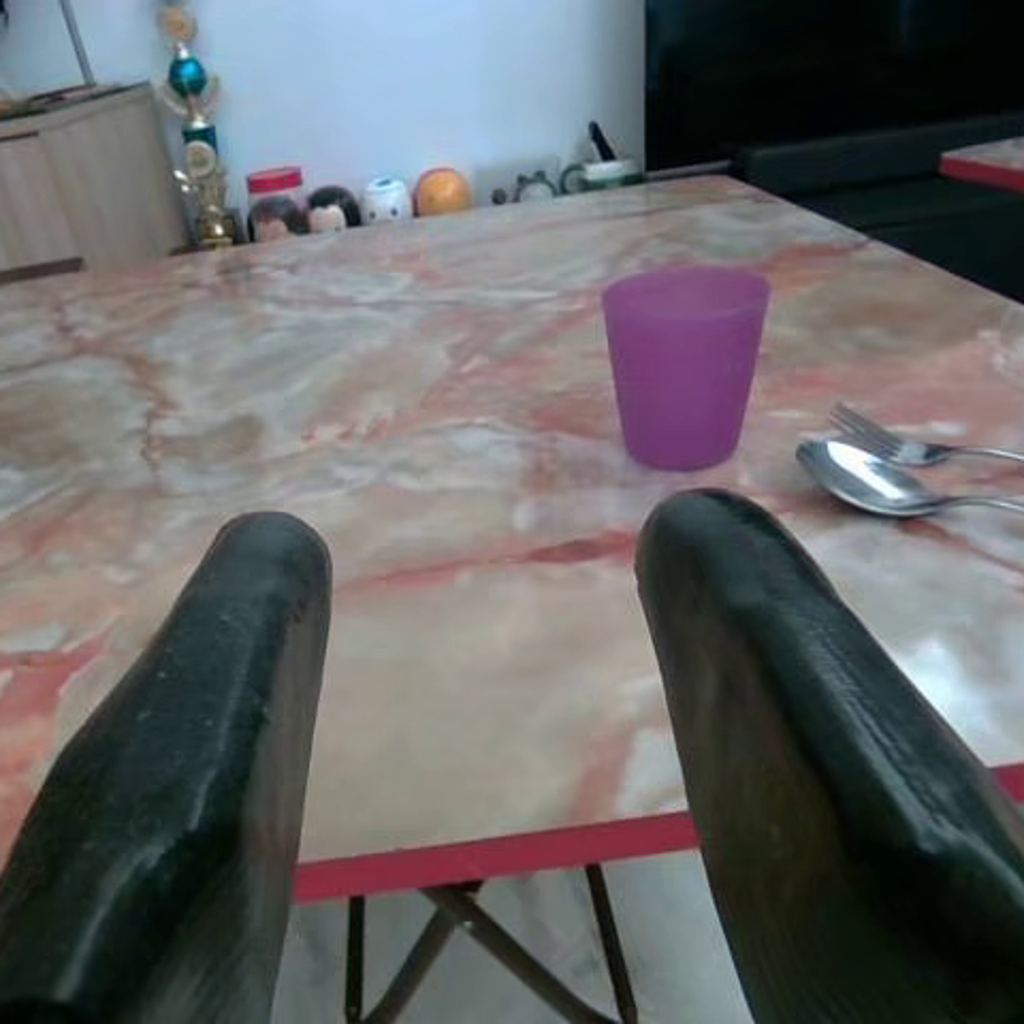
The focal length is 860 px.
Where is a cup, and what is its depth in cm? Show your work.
Pixel: (683, 325)
Opposite edges: (613, 369), (754, 369)
Size in the image = 754 - 613 = 141 px
True size ≈ 6.3 cm
Distance = focal length × true size / size in the image = 860 × 6.3 / 141 = 38.4 cm
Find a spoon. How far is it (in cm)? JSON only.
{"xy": [854, 474], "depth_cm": 35.8}
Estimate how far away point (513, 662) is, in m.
0.315
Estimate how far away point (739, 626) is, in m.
0.078
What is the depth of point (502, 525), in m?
0.396
